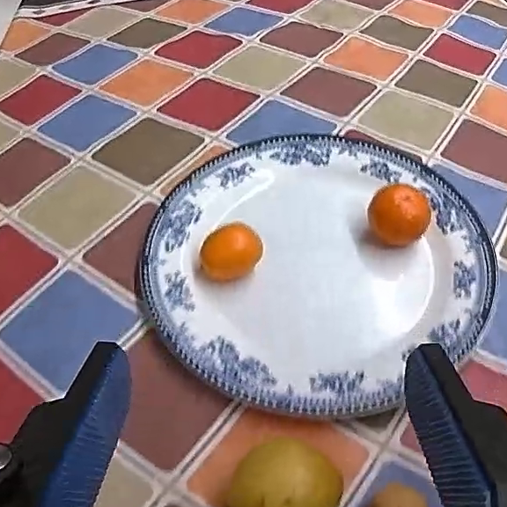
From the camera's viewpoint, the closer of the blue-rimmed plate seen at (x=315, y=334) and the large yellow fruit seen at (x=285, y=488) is the large yellow fruit.
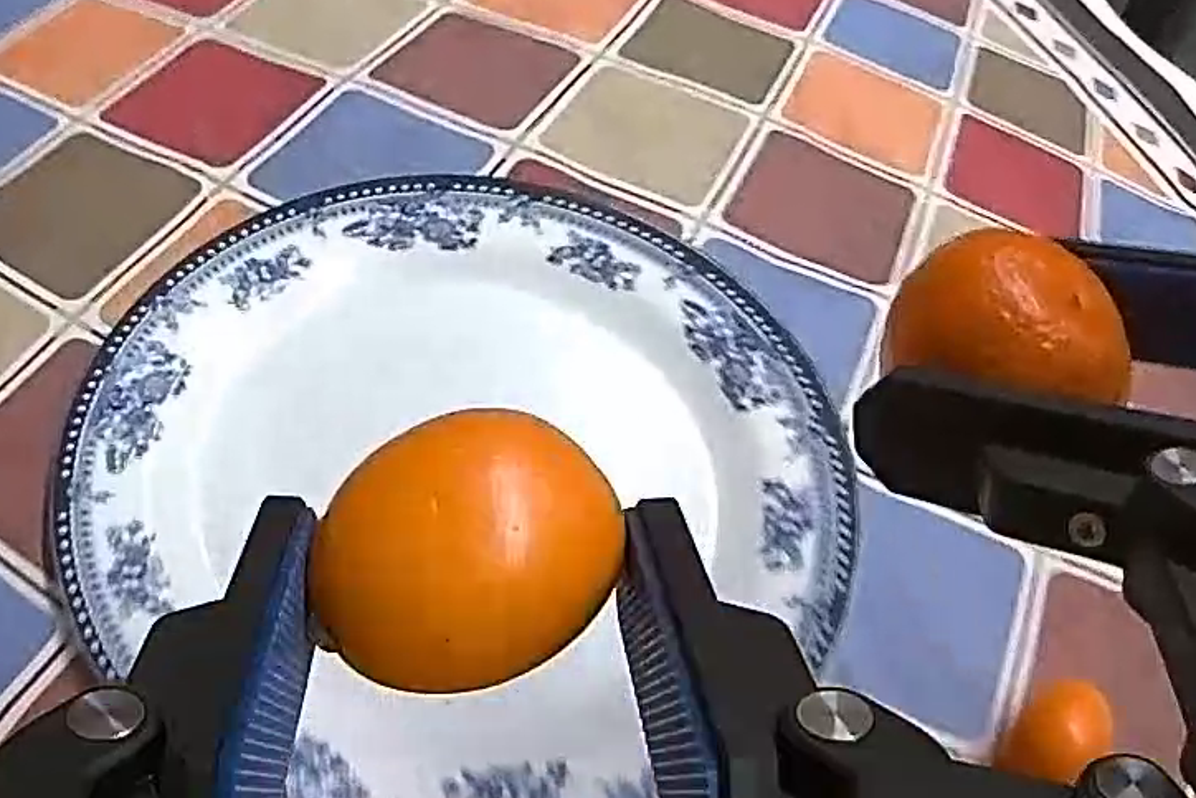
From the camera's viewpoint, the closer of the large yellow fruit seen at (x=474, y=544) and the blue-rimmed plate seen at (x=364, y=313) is the large yellow fruit.
